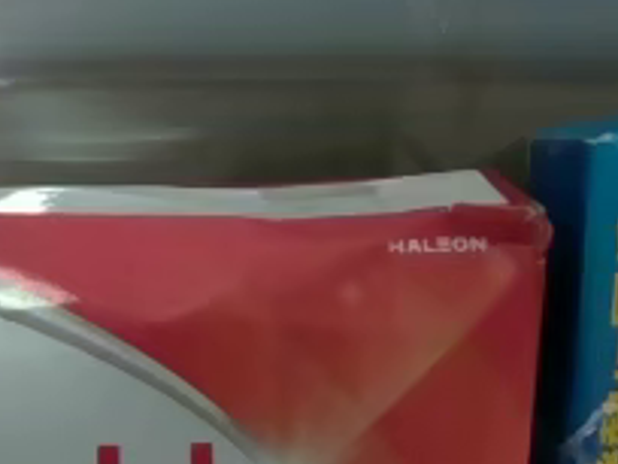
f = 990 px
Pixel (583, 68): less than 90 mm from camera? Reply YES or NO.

NO

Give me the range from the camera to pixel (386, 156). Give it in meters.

0.131 m

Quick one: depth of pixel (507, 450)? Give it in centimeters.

9.6 cm

